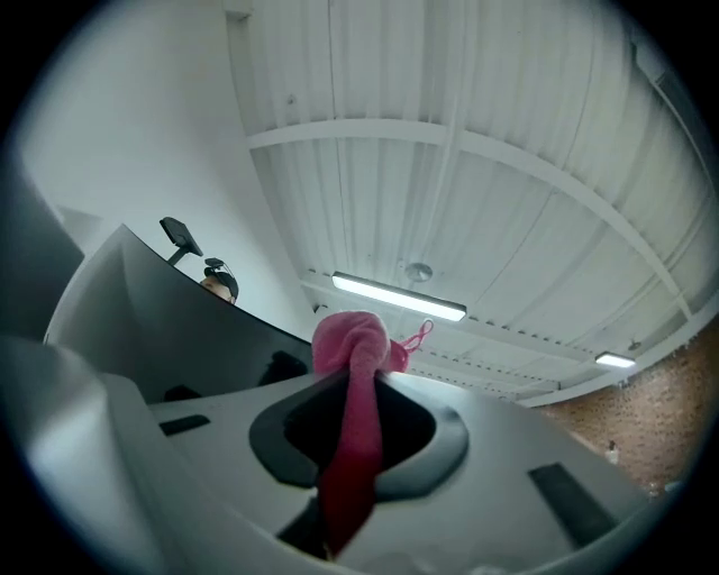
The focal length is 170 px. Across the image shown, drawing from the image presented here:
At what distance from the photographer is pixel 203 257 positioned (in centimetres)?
98.0

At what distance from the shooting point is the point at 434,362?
9.640 feet

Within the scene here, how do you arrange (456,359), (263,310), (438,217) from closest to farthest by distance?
(438,217) < (263,310) < (456,359)

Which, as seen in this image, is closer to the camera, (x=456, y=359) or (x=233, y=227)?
(x=233, y=227)

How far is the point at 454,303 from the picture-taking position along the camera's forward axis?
3.972ft

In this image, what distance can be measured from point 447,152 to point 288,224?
1641 millimetres

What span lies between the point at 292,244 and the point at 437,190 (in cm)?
163.7

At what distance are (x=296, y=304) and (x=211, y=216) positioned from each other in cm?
164.7

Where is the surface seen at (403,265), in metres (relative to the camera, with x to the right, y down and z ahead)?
(0.415, -0.188, 1.619)

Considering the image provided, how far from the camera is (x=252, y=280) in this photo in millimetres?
1506

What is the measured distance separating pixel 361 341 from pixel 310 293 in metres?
2.716

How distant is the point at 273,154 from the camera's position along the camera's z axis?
117.9 centimetres

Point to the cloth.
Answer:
(355,372)

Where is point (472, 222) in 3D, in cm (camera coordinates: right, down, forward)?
(80.1, -44.7, 105.7)

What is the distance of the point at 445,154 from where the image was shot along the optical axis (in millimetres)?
800

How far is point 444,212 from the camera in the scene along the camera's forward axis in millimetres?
1097

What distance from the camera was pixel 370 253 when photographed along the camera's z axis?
1671 millimetres

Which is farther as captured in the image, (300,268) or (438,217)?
(300,268)

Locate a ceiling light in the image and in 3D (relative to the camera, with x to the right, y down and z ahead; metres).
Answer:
(393,298), at (0.268, 0.110, 1.379)
